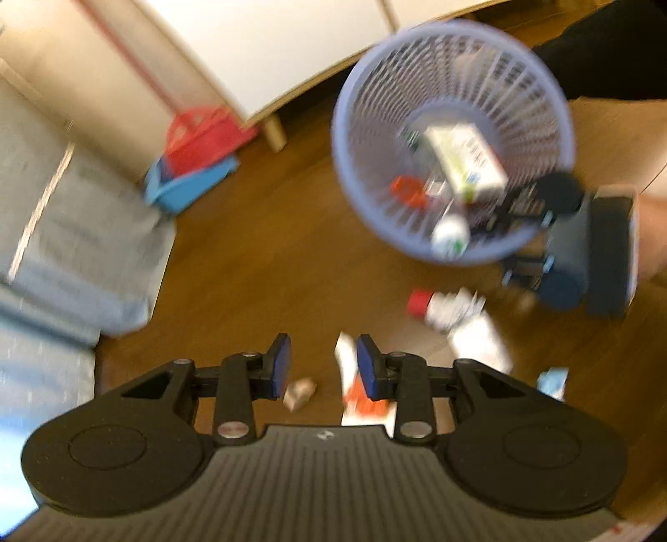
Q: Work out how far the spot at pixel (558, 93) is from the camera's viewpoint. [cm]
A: 19.5 cm
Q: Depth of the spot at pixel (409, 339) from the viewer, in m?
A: 0.406 m
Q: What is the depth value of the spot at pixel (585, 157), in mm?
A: 373 mm
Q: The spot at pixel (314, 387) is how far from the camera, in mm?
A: 429 mm
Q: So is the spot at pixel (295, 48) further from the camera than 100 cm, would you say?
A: no
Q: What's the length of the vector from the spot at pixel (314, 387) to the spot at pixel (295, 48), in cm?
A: 59.5 cm
